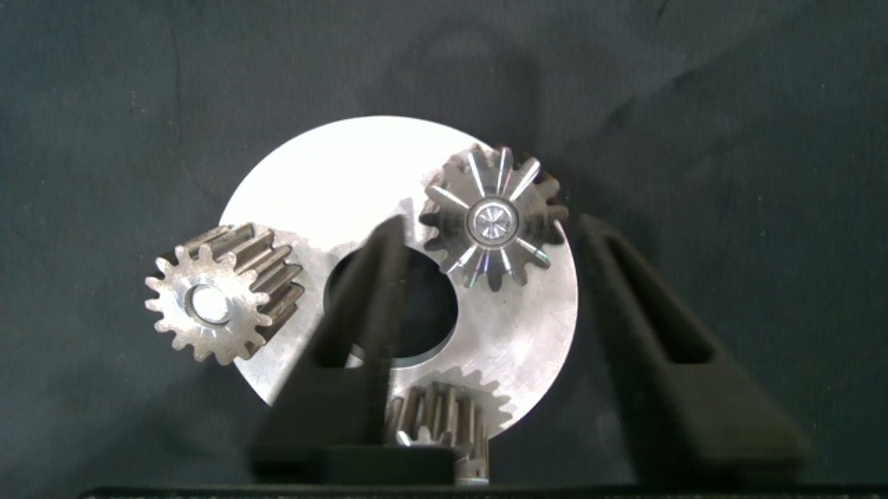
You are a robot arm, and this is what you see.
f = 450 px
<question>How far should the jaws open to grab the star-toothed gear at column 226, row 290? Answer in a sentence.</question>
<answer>I'd put it at 45 mm.</answer>
